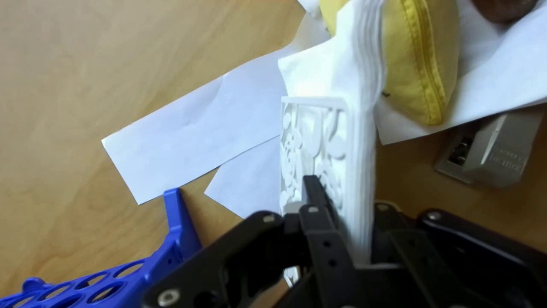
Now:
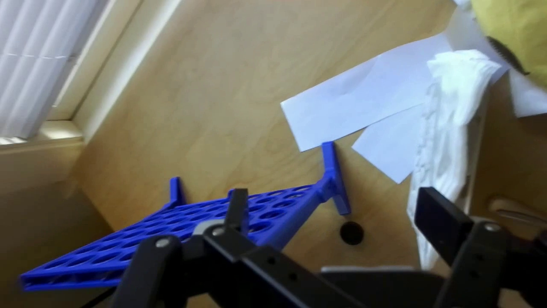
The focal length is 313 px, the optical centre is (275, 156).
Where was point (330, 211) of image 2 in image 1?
hidden
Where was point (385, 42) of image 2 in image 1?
[229, 56]
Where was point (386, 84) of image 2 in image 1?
[237, 110]
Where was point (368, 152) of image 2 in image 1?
[225, 197]
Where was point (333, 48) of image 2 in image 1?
[164, 65]
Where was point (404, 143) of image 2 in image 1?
[268, 183]
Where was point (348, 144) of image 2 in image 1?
[199, 189]
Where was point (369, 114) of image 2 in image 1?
[221, 150]
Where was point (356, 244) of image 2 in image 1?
out of view
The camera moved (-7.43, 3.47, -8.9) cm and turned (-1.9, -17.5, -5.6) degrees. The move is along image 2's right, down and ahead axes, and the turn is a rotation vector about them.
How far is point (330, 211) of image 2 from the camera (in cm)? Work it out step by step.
In image 1: hidden, so can't triangulate
Depth ≈ 42.7 cm
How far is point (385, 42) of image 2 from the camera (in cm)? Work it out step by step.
In image 1: (229, 56)
Lens distortion: small
Without the rotation = (229, 56) rotated by (1.9, 17.5, 5.6) degrees = (336, 44)
Disparity in x = 336 − 385 = -49 px
Pixels from centre = 336 − 275 = 61 px
Depth = (focal length × move right − pixels from centre × move ahead) / disparity = (313 × (-7.43) − 61 × (-8.9)) / (-49) = (-2325.59 − (-542.9)) / (-49) = -1782.69 / (-49) = 36.4 cm
